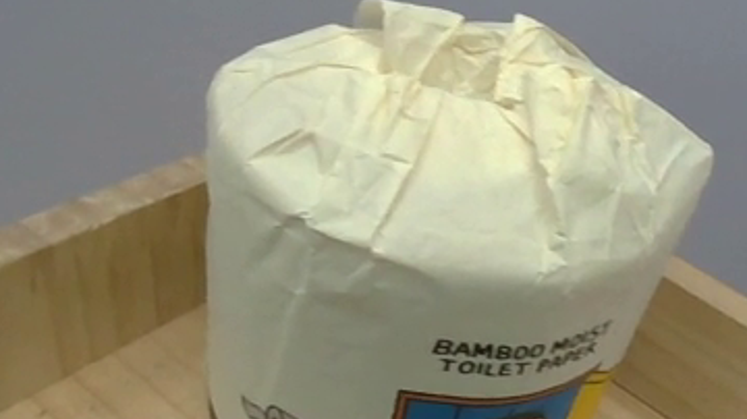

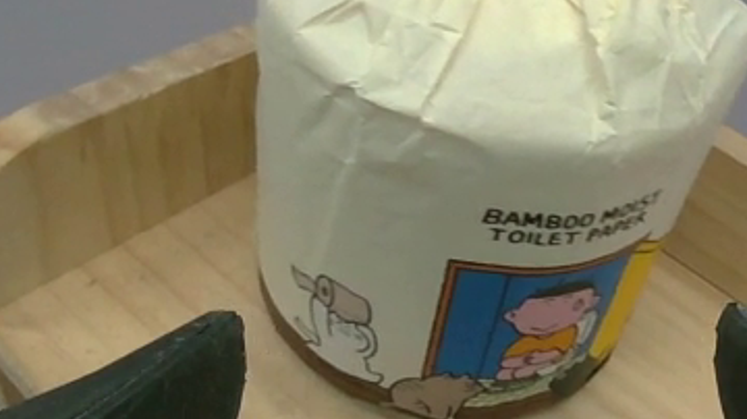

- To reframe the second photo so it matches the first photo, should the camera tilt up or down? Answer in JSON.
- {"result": "up"}
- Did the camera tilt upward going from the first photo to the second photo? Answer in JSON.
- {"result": "no"}
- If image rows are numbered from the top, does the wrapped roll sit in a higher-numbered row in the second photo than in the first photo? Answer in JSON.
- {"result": "no"}
